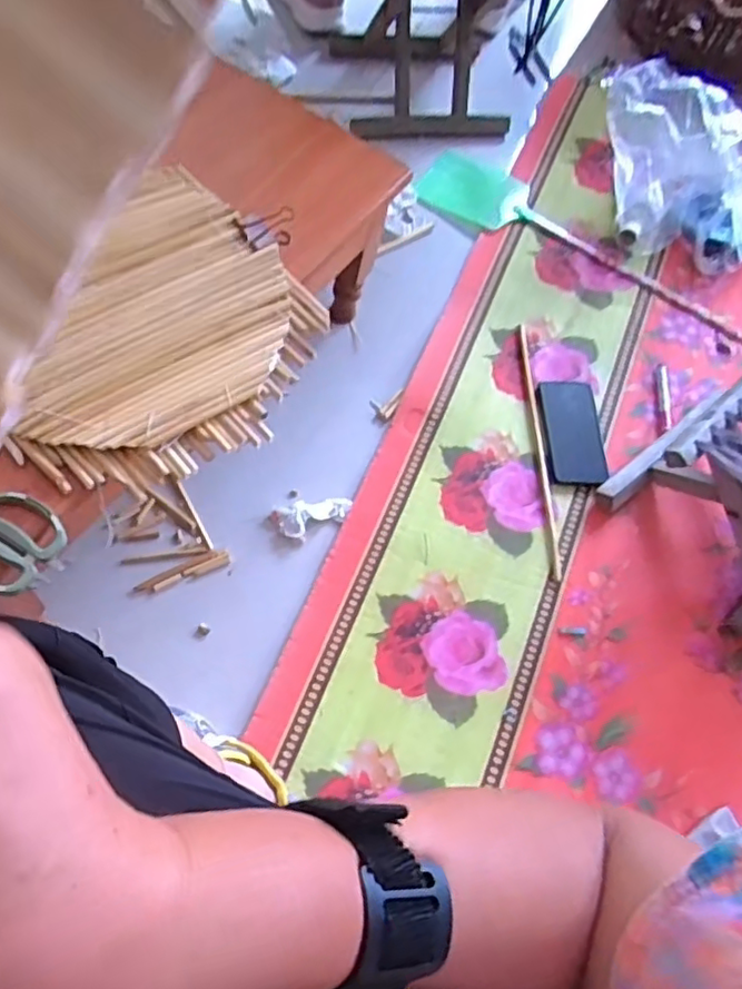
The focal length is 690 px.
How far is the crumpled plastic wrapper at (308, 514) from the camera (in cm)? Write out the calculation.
Opposite edges: (276, 533), (349, 499)
Actual size parallel to the image plane: about 10.4 cm
Size in pixels = sqrt((349 - 276)^2 + (533 - 499)^2) = 81 px
Distance = focal length * actual size / size in pixels = 690 * 10.4 / 81 = 88.6 cm
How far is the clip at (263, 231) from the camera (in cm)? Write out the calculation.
Opposite edges: (234, 226), (293, 214)
Actual size parallel to the image plane: about 6.5 cm
Size in pixels = sqrt((293 - 234)^2 + (226 - 214)^2) = 60 px
Distance = focal length * actual size / size in pixels = 690 * 6.5 / 60 = 74.8 cm
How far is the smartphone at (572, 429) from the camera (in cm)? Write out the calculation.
Opposite edges: (564, 381), (581, 486)
Actual size parallel to the image plane: about 14.7 cm
Size in pixels = sqrt((581 - 564)^2 + (486 - 381)^2) = 106 px
Distance = focal length * actual size / size in pixels = 690 * 14.7 / 106 = 95.7 cm
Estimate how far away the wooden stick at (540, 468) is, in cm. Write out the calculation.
Opposite edges: (521, 325), (558, 583)
Actual size parallel to the image plane: about 35.7 cm
Size in pixels = sqrt((558 - 521)^2 + (583 - 325)^2) = 261 px
Distance = focal length * actual size / size in pixels = 690 * 35.7 / 261 = 94.4 cm
